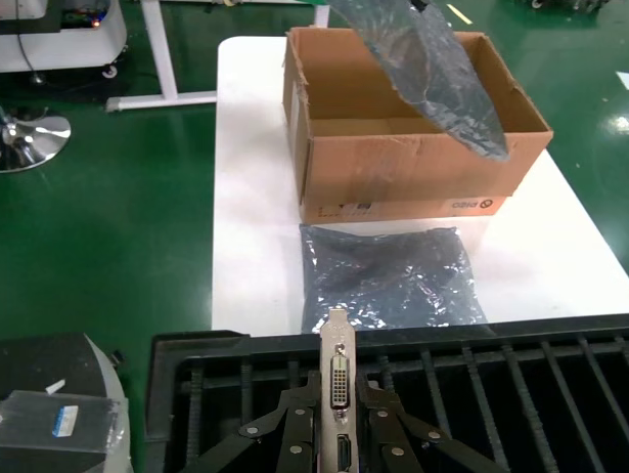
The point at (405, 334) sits 13.8 inches from the camera.
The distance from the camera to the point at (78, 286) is 48.1 inches.
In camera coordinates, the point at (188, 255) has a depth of 52.2 inches.
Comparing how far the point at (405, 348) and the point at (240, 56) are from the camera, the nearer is the point at (405, 348).
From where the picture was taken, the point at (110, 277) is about 49.2 inches away.
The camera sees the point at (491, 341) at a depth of 13.9 inches.
